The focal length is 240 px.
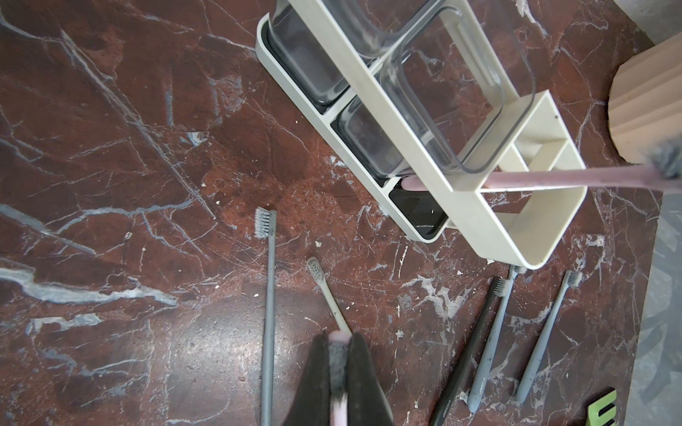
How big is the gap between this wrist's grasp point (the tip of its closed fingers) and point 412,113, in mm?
112

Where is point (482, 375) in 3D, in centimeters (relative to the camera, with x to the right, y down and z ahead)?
(17.1, 18.2, 28.3)

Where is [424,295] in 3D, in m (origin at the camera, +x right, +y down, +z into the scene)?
(0.092, 0.085, 0.259)

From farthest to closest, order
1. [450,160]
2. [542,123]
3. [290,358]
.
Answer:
[290,358], [542,123], [450,160]

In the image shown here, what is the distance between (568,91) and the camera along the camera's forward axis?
0.330 metres

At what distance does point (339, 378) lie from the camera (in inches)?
3.17

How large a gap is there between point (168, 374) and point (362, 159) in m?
0.217

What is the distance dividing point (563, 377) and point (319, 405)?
1.589 feet

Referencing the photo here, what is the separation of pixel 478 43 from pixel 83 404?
0.339 metres

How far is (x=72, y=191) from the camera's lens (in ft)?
0.510

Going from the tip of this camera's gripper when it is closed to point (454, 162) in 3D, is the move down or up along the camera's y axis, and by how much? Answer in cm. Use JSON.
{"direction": "up", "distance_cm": 7.5}

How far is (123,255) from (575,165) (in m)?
0.312

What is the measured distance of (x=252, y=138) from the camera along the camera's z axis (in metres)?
0.192

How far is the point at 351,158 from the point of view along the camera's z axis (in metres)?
0.206

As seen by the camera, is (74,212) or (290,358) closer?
(74,212)

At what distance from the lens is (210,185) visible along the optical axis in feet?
0.601

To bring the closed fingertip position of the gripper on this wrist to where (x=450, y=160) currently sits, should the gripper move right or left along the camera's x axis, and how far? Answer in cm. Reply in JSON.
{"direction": "right", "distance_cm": 6.0}

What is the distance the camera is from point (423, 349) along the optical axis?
0.262 metres

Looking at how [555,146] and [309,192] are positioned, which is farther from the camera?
[309,192]

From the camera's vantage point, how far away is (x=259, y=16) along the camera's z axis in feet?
0.623

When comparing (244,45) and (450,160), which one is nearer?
(450,160)

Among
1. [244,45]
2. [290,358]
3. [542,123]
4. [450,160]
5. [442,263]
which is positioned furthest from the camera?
[442,263]

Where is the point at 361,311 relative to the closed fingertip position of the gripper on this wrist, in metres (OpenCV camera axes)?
(0.022, 0.040, 0.138)

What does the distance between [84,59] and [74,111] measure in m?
0.032

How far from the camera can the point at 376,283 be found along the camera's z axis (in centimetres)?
23.8

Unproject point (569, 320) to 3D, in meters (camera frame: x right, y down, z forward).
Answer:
(0.342, 0.152, 0.354)

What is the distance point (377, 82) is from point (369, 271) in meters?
0.163
